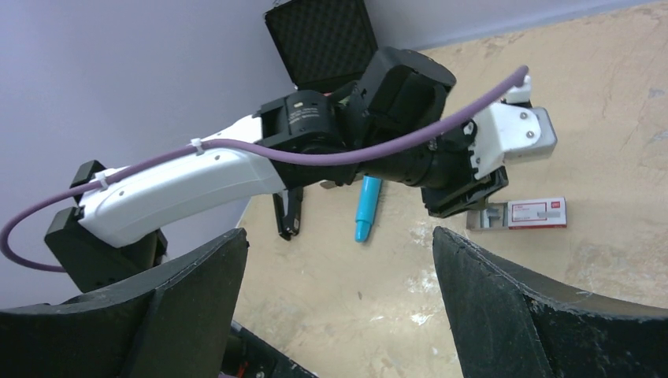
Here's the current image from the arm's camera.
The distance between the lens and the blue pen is 24.6 inches.
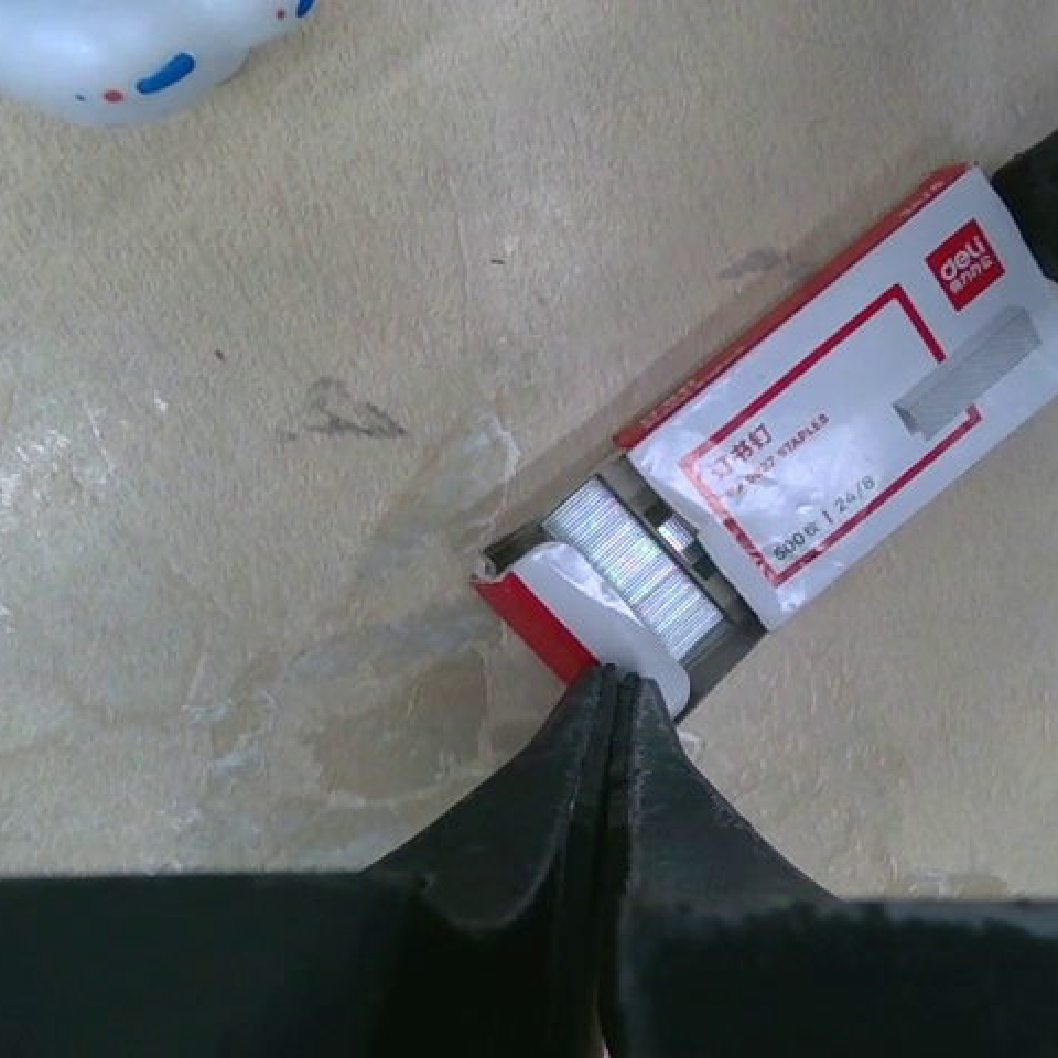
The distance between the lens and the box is 5.7 inches.
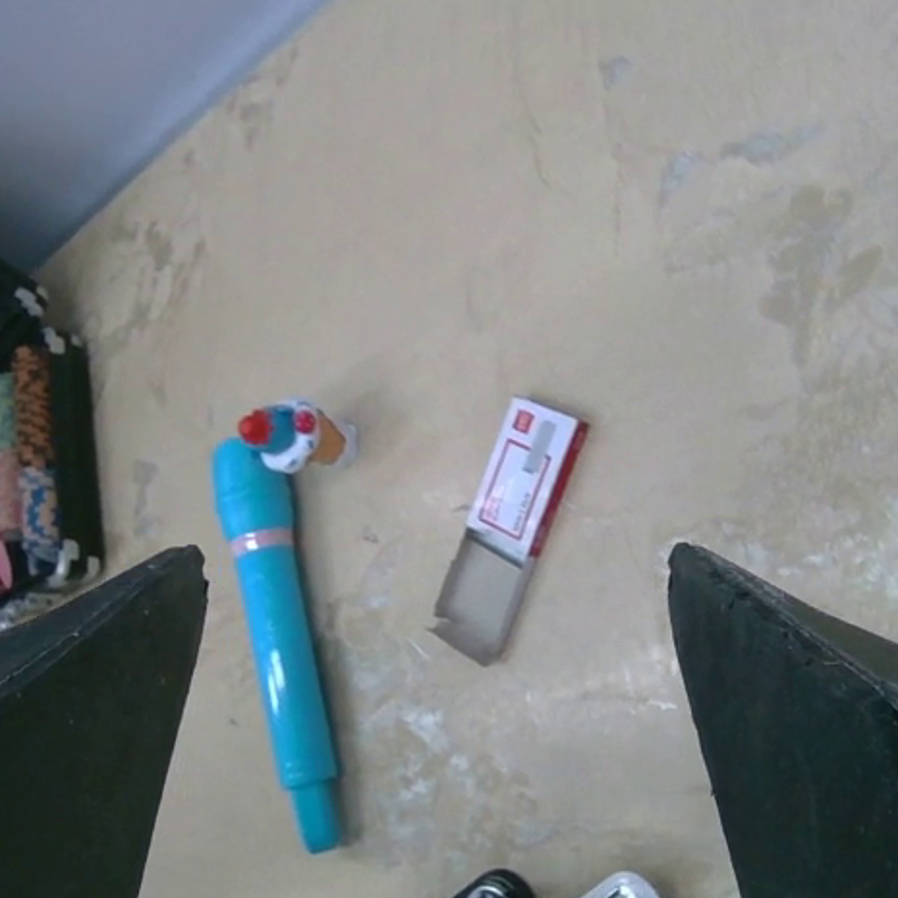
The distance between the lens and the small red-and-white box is 15.6 inches.
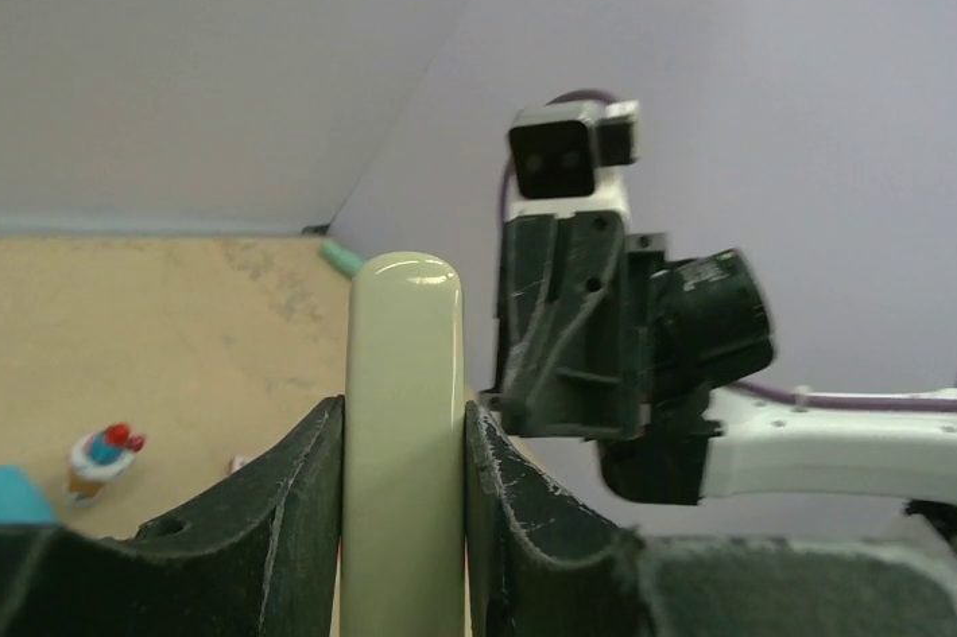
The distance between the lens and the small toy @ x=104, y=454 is 15.7 inches.
